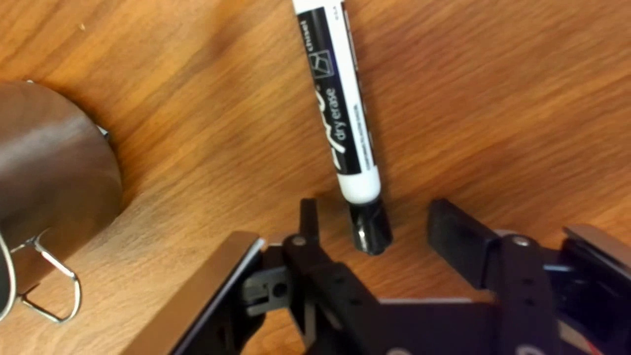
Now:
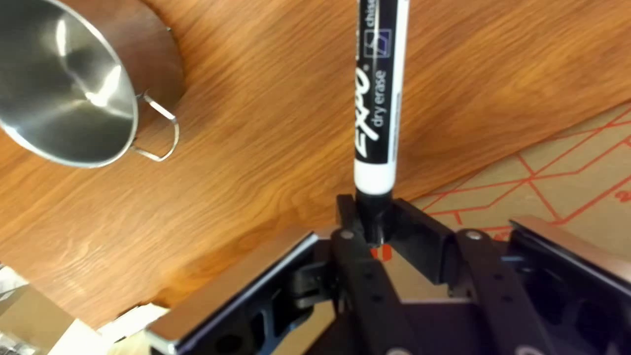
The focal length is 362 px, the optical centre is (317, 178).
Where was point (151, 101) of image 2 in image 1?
[42, 251]
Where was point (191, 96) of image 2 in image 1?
[133, 211]
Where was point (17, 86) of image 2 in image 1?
out of view
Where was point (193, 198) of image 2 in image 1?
[140, 328]
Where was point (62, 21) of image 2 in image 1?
out of view
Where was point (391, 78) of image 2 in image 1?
moved
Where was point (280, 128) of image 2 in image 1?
hidden
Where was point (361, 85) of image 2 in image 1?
moved
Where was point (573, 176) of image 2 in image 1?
out of view
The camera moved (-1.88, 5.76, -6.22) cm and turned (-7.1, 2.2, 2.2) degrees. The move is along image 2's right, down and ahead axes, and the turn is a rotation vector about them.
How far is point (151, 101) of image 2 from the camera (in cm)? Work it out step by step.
Match in image 1: (42, 251)
Lens distortion: small
With the camera's turn undone = (42, 251) rotated by (7.1, -2.2, -2.2) degrees = (27, 218)
Parallax in x = 27 - 151 = -124 px
Pixels from centre = 27 - 317 = -290 px
Depth = (focal length * move right - pixels from centre * move ahead) / parallax = (362 * (-1.88) - (-290) * (-6.22)) / (-124) = (-680.56 - 1803.8) / (-124) = -2484.36 / (-124) = 20.0 cm
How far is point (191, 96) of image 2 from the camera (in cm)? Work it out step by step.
Match in image 1: (133, 211)
Lens distortion: small
With the camera's turn undone = (133, 211) rotated by (7.1, -2.2, -2.2) degrees = (117, 174)
Parallax in y = 174 - 96 = 78 px
Pixels from centre = 174 - 178 = -4 px
Depth = (focal length * move down - pixels from centre * move ahead) / parallax = (362 * 5.76 - (-4) * (-6.22)) / 78 = (2085.12 - 24.88) / 78 = 2060.24 / 78 = 26.4 cm
